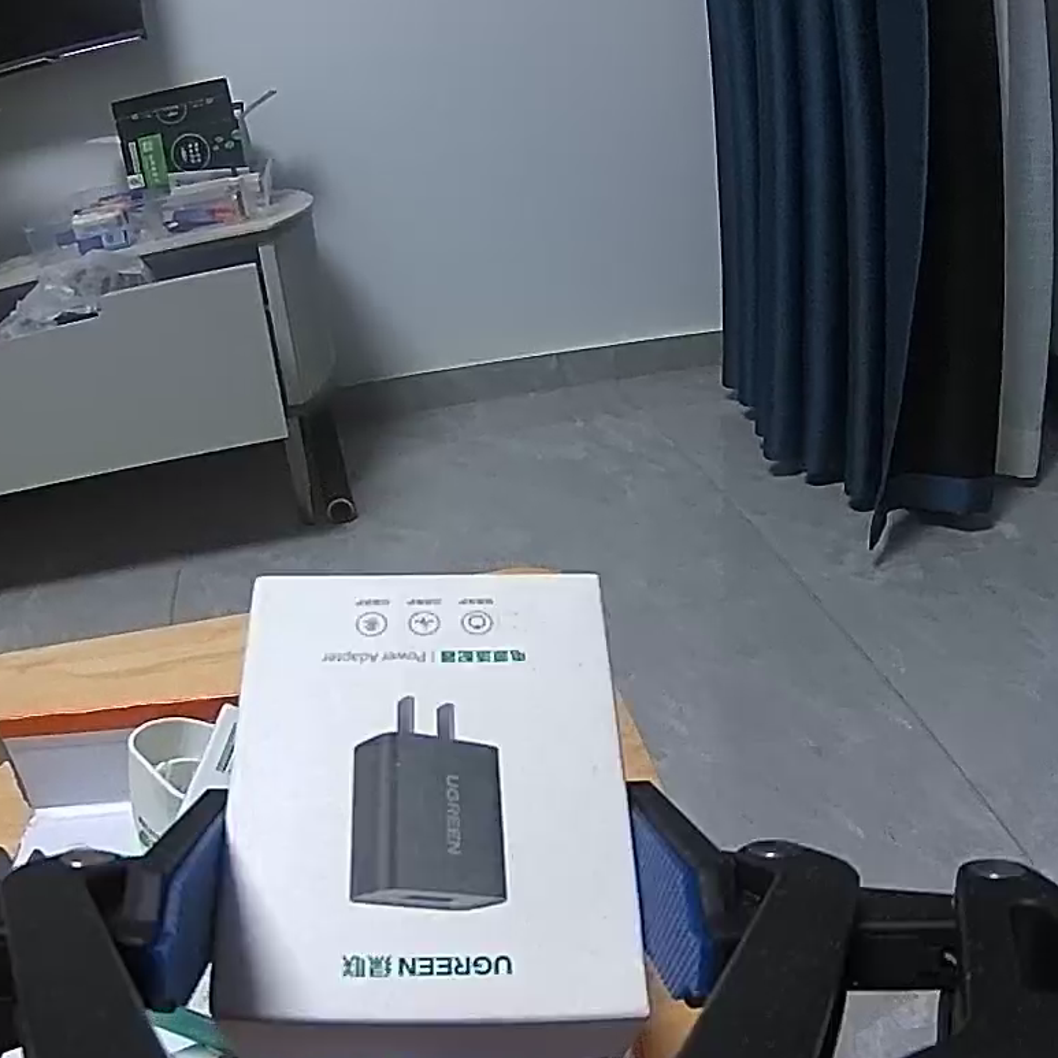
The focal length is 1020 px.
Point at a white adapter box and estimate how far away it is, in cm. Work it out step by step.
Pixel: (430, 771)
Edge pixels: (227, 819), (627, 819)
Size in the image = 627 − 227 = 400 px
Real size ≈ 5.1 cm
Depth = focal length × real size ÷ size in the image = 1020 × 5.1 ÷ 400 = 13.0 cm
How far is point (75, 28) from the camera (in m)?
1.31
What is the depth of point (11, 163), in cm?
145.5
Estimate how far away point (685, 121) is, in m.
1.53
